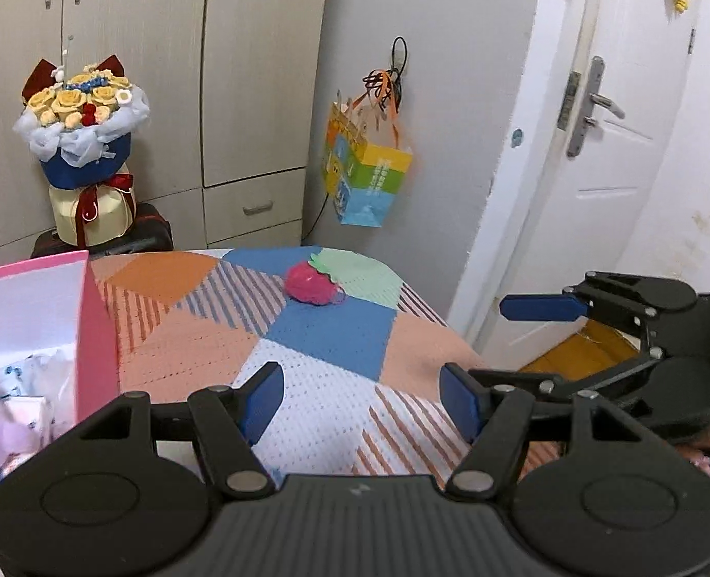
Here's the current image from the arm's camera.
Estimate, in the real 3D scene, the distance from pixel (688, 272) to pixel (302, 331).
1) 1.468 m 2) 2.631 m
1
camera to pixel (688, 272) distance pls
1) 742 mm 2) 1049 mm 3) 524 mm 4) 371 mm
2
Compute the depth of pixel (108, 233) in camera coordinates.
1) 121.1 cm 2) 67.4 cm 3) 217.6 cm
2
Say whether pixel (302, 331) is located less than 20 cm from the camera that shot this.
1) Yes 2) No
2
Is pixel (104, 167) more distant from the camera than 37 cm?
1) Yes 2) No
1
